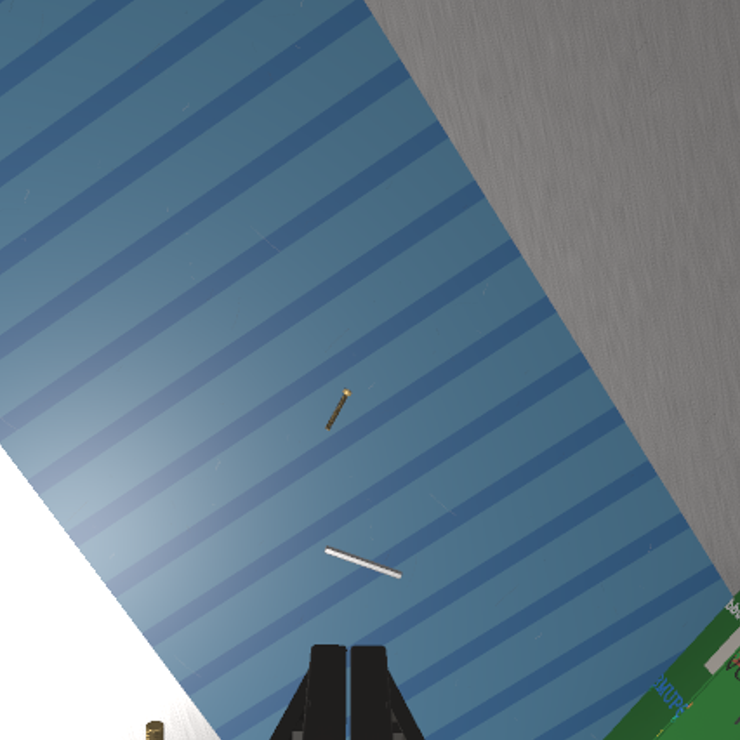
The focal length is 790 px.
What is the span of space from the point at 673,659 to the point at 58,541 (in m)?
0.34

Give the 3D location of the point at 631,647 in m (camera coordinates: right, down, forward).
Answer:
(0.141, 0.149, 0.429)

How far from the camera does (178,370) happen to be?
40.0 cm

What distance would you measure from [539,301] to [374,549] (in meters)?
0.15

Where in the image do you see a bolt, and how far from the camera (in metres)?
[337,409], 0.402 metres

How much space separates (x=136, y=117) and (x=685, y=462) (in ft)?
1.07

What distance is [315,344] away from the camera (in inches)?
15.78

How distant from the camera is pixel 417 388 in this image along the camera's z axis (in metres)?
0.41

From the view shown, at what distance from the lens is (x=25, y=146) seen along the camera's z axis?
0.38 meters

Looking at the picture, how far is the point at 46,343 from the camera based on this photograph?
39.6 cm

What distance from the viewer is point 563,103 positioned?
1.284 ft

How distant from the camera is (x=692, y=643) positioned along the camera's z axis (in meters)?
0.43

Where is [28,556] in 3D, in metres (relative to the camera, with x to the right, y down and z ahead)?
(-0.181, 0.099, 0.412)

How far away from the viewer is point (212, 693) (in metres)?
0.42
